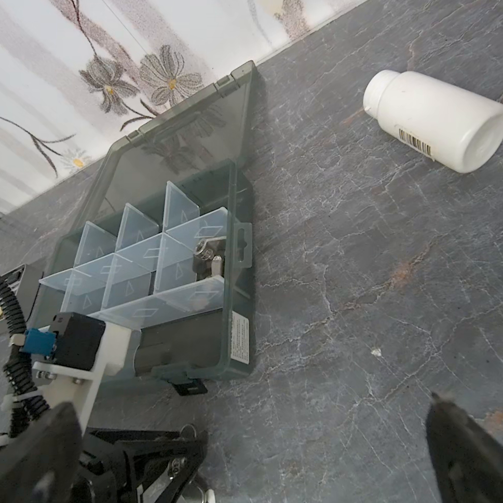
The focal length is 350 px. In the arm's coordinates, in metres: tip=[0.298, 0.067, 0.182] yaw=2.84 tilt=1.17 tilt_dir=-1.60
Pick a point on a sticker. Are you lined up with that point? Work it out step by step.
Sticker: at (240, 338)
Spot straight below the gripper: (404, 466)
Error right in the image: about -0.100 m
Error up in the image: about 0.084 m
Image right, in the arm's axes = (cos(yaw), sin(yaw)) = (cos(2.84), sin(2.84)) = (-0.955, 0.297)
Image up, in the arm's axes = (-sin(yaw), cos(yaw)) = (-0.297, -0.955)
Move = error right * image right + error up * image up = -0.100 * (-0.955, 0.297) + 0.084 * (-0.297, -0.955) = (0.071, -0.110) m
Target = tip + move = (0.298, 0.067) + (0.071, -0.110) = (0.369, -0.043) m
Length of the move = sqrt(0.071^2 + (-0.110)^2) = 0.131 m
Lined up (within 0.02 m)? 0.131 >= 0.02, so no
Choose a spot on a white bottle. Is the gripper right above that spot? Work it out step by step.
White bottle: at (436, 119)
Spot straight below the gripper: (404, 466)
Error right in the image: about 0.082 m
Error up in the image: about 0.193 m
Image right, in the arm's axes = (cos(yaw), sin(yaw)) = (cos(2.84), sin(2.84)) = (-0.955, 0.297)
Image up, in the arm's axes = (-sin(yaw), cos(yaw)) = (-0.297, -0.955)
Move = error right * image right + error up * image up = 0.082 * (-0.955, 0.297) + 0.193 * (-0.297, -0.955) = (-0.136, -0.160) m
Target = tip + move = (0.298, 0.067) + (-0.136, -0.160) = (0.162, -0.093) m
Length of the move = sqrt((-0.136)^2 + (-0.160)^2) = 0.210 m
Lined up (within 0.02 m)? 0.210 >= 0.02, so no
